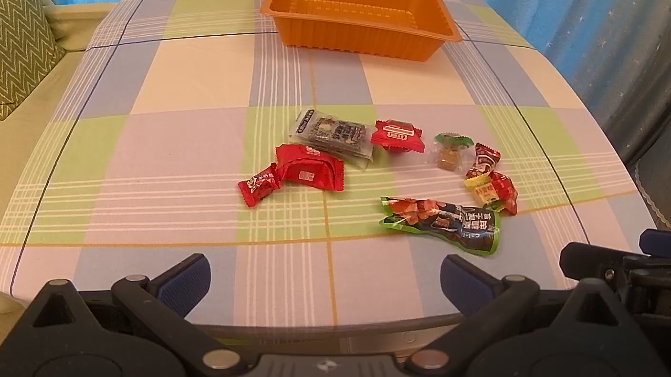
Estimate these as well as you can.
A horizontal scan of the image sees the green-edged dark packet at pixel (x=472, y=229) before the red packet at pixel (x=305, y=165). At which edge, right or left, does the scan finish?
Answer: Left.
If you index the photo as a matrix with rows counted from the top, does the red packet at pixel (x=305, y=165) sit in an earlier row than the green-edged dark packet at pixel (x=472, y=229)?
Answer: Yes.
On a mirror-reversed display of this view, which side of the green-edged dark packet at pixel (x=472, y=229) would the red packet at pixel (x=305, y=165) show up on, right or left?
Answer: Right.
With y growing downward, would a filter keeping objects whose y is greater than the y of the green-edged dark packet at pixel (x=472, y=229) keep the red packet at pixel (x=305, y=165)?
Answer: No.
